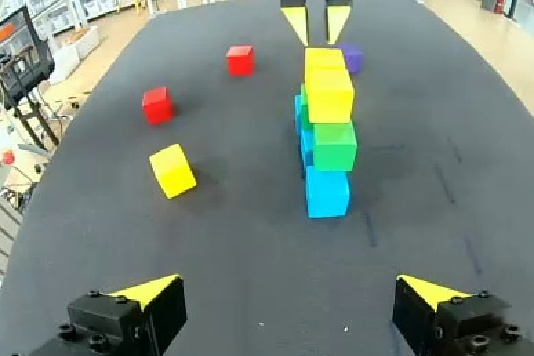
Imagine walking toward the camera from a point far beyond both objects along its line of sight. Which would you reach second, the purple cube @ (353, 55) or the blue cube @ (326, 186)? The blue cube.
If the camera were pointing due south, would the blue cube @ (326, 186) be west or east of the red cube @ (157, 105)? West.
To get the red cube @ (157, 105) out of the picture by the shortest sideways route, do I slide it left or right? Left.
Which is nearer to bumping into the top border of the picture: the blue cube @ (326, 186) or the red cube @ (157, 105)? The red cube.
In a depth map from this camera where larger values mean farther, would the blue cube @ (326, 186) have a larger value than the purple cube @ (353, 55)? No.
